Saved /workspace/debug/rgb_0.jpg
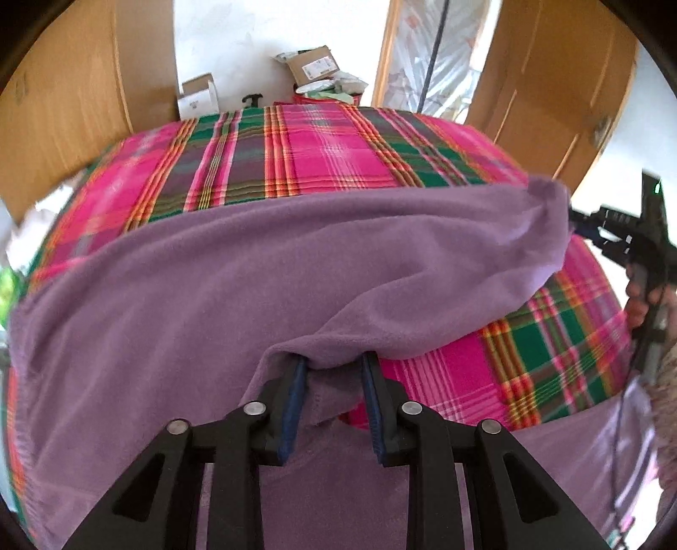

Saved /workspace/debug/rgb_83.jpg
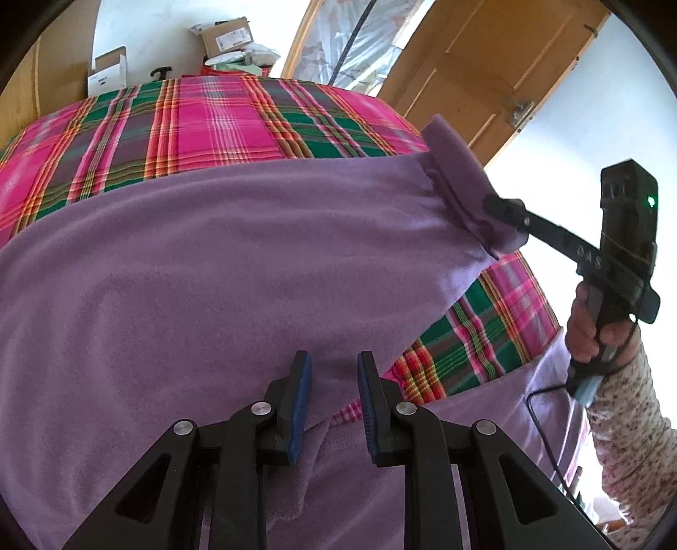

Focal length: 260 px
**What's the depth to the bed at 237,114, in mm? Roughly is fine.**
233 mm.

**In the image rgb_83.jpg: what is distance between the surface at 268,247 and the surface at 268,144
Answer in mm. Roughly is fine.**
137 mm.

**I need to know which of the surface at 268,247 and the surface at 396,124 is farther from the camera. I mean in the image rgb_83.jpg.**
The surface at 396,124.

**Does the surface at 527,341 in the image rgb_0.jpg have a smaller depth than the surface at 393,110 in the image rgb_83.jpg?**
Yes.

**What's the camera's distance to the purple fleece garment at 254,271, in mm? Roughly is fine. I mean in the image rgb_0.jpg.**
152 mm.

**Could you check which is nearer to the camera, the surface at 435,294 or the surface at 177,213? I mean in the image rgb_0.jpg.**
The surface at 435,294.

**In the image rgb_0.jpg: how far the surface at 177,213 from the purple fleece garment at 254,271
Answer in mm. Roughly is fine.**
114 mm.

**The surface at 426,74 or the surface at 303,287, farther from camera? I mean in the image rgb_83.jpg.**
The surface at 426,74.

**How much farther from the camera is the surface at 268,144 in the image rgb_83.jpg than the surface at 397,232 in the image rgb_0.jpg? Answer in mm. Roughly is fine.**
48 mm.

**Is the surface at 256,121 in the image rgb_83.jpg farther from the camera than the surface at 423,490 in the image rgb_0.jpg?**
Yes.

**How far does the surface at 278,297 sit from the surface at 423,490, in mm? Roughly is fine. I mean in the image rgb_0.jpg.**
120 mm.

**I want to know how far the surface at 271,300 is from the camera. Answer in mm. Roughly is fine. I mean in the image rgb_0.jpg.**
142 mm.

